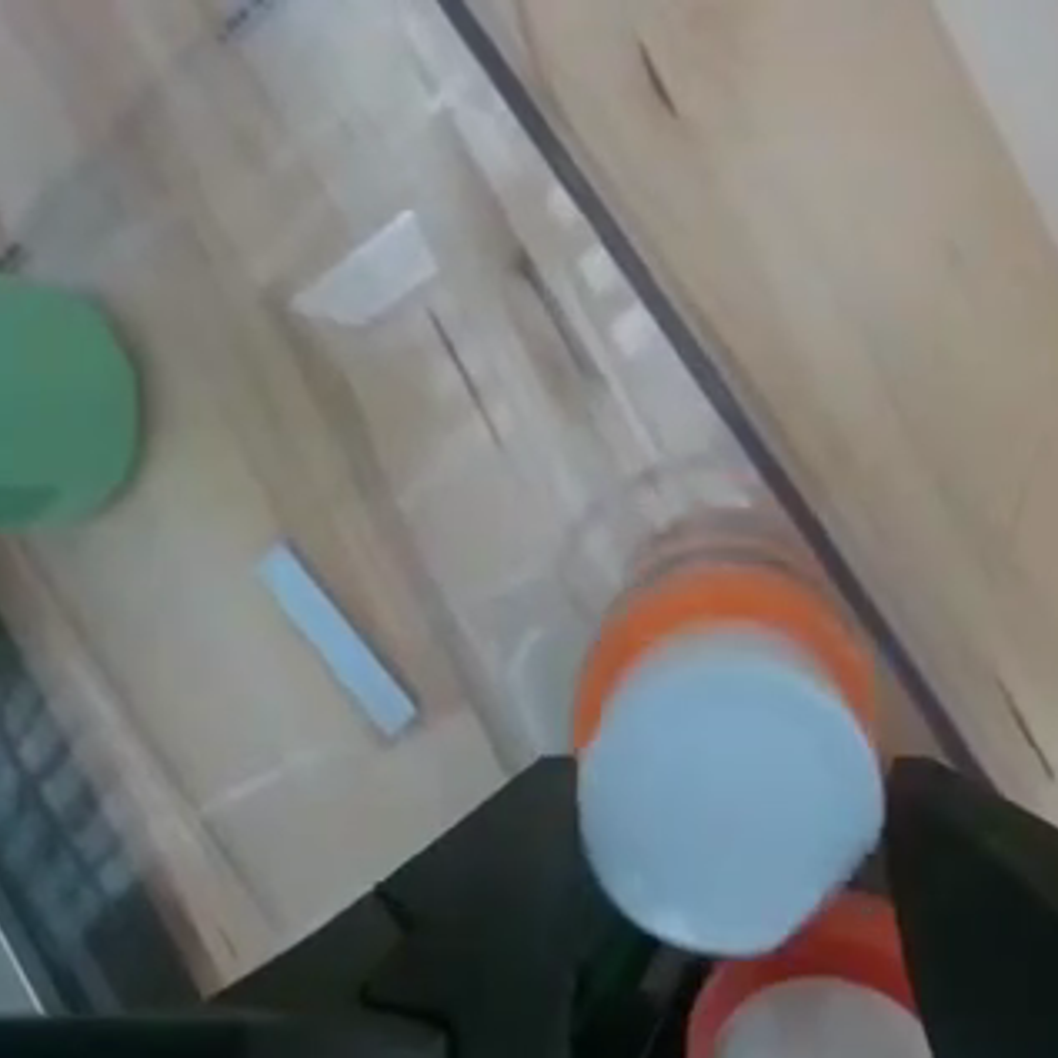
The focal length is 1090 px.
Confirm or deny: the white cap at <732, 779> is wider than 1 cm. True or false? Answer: true
